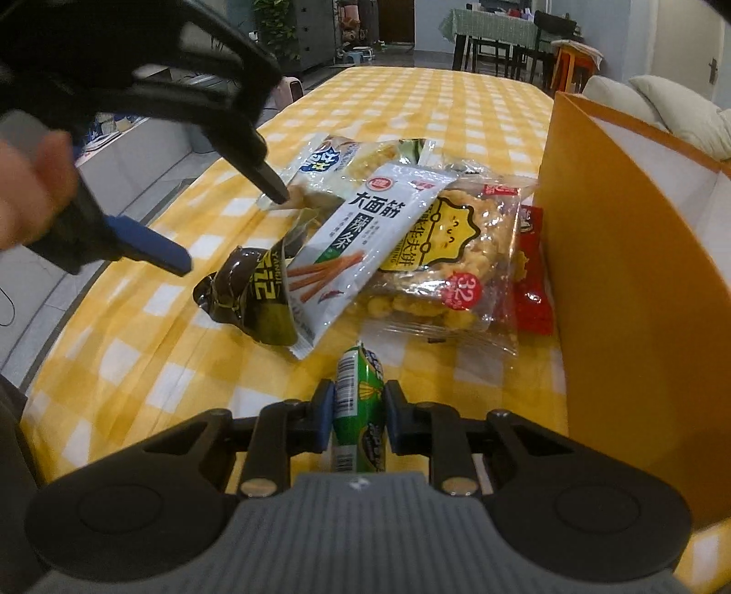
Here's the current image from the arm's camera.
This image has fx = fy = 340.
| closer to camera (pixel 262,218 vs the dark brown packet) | the dark brown packet |
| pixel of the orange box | 631,283 |
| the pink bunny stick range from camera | no pink bunny stick in view |
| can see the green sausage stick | yes |
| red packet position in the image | 532,283 |
